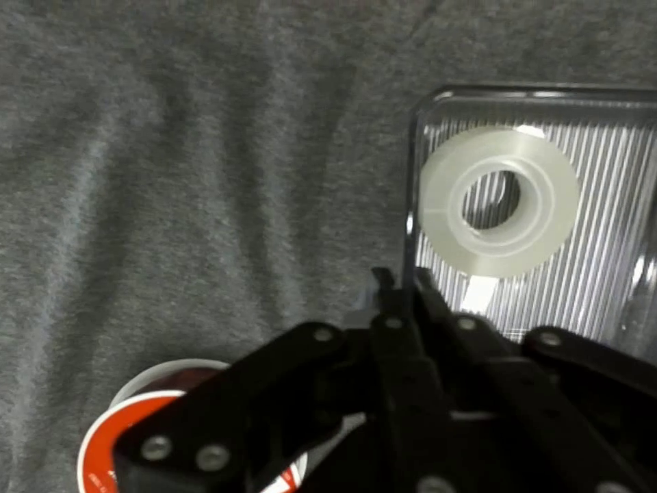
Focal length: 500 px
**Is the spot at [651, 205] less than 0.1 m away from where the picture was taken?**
No.

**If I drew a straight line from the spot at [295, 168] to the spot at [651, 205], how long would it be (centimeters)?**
Close to 14.7 cm.

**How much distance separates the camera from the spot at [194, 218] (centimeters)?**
Estimated at 20.8 cm.

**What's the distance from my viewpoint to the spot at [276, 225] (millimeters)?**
Around 208 mm.

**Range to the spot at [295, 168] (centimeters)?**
The camera is 20.0 cm from the spot at [295, 168].

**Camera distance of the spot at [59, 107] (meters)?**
About 0.194 m.

